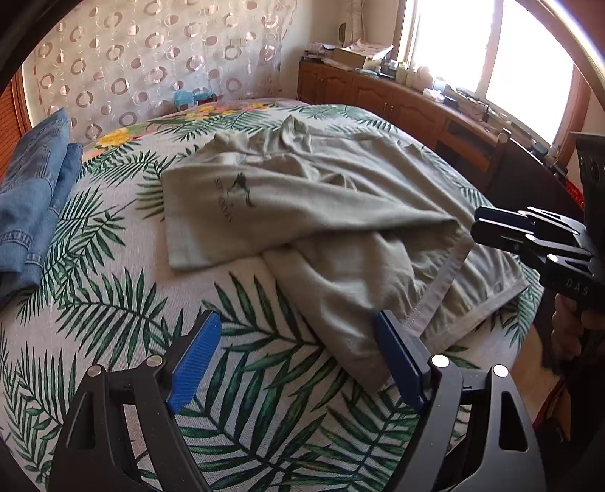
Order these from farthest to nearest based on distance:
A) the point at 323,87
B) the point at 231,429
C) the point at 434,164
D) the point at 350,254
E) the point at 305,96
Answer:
1. the point at 305,96
2. the point at 323,87
3. the point at 434,164
4. the point at 350,254
5. the point at 231,429

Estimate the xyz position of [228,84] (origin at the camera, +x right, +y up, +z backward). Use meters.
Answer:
(-0.567, 1.427, -1.537)

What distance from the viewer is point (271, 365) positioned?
11.4 centimetres

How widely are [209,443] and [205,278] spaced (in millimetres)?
100

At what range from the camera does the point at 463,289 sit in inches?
5.81

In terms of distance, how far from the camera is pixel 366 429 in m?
0.09

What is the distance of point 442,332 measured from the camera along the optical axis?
124 mm

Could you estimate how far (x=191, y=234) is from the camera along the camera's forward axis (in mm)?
160

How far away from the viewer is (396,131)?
33.5cm

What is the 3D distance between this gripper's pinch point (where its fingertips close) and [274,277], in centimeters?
2.9

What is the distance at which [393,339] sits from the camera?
0.285 ft

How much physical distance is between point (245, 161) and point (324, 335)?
6.99 inches

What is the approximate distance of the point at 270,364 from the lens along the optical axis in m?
0.11

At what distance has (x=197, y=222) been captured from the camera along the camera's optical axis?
16.3 cm

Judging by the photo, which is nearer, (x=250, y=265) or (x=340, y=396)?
(x=340, y=396)

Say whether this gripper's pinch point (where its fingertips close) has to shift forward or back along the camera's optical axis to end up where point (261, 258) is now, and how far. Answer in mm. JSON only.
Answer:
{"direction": "forward", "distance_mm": 25}

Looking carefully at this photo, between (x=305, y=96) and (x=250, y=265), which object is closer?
(x=250, y=265)

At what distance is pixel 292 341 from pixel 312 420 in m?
0.05

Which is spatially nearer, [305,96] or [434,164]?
[434,164]

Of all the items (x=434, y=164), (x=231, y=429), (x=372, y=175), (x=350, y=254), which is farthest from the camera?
(x=434, y=164)

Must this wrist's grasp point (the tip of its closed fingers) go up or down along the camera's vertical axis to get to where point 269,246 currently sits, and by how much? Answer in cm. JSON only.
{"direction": "up", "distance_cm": 4.0}

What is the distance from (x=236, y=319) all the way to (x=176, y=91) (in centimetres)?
206.3

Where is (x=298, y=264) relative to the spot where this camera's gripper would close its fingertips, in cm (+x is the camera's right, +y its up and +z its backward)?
(0.2, 2.8, -1.5)

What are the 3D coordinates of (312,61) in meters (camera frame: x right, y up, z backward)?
(0.149, 1.709, -1.546)

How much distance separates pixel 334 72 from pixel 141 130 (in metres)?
1.43

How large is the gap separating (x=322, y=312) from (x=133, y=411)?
126mm

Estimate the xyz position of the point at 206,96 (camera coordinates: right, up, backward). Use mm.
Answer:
(-732, 1286, -1486)
